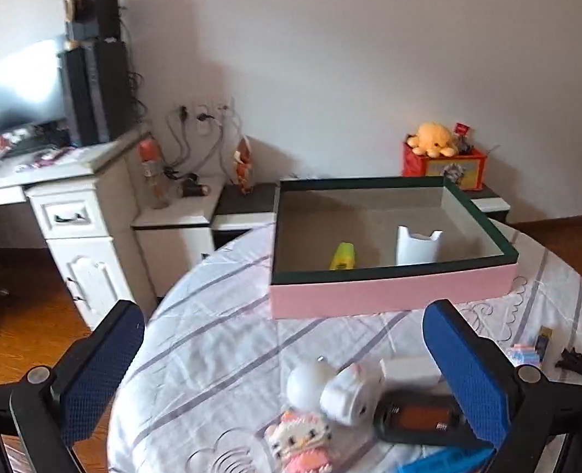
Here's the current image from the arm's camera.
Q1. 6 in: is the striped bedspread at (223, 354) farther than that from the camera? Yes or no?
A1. yes

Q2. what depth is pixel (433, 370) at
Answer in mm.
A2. 239

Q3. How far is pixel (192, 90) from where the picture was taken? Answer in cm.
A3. 125.9

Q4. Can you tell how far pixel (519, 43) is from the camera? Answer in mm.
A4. 1143

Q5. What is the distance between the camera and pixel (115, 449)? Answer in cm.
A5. 21.7

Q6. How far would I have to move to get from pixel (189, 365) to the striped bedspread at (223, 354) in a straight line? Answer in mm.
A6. 35

